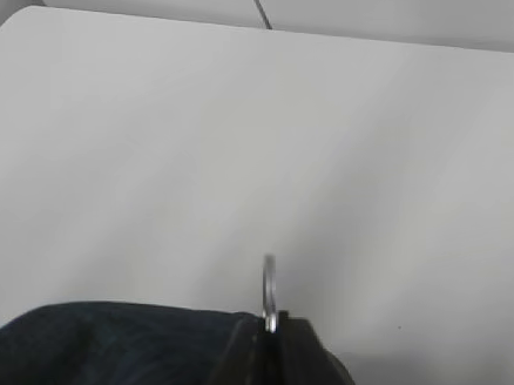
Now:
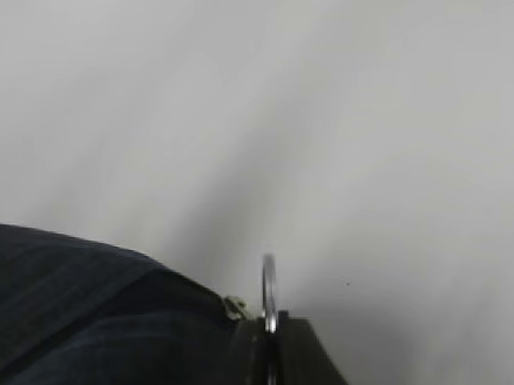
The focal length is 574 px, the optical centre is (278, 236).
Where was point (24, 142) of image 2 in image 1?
[87, 177]
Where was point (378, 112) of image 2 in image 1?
[436, 163]
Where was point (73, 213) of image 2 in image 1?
[137, 248]
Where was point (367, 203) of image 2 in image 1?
[428, 252]
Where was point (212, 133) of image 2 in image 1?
[273, 176]
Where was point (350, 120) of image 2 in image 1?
[409, 170]
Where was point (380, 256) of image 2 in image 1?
[443, 304]
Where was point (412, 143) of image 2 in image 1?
[471, 196]
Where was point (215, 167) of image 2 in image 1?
[276, 209]
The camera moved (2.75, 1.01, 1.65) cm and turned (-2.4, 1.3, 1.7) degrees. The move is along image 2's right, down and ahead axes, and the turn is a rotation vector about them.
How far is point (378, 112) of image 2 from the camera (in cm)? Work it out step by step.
Match in image 1: (436, 163)
Lens distortion: small
Without the rotation = (436, 163) rotated by (2.4, -1.3, -1.7) degrees = (420, 134)
Shift in x = 420 - 378 = 42 px
Pixels from centre = 420 - 278 = 142 px
Depth = (focal length × move right - pixels from centre × move ahead) / shift = (574 × 2.75 - 142 × 1.65) / 42 = (1578.5 - 234.3) / 42 = 1344.2 / 42 = 32.0 cm
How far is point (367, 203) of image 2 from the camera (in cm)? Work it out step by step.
Match in image 1: (428, 252)
Lens distortion: small
Without the rotation = (428, 252) rotated by (2.4, -1.3, -1.7) degrees = (414, 224)
Shift in x = 414 - 367 = 47 px
Pixels from centre = 414 - 278 = 136 px
Depth = (focal length × move right - pixels from centre × move ahead) / shift = (574 × 2.75 - 136 × 1.65) / 47 = (1578.5 - 224.4) / 47 = 1354.1 / 47 = 28.8 cm
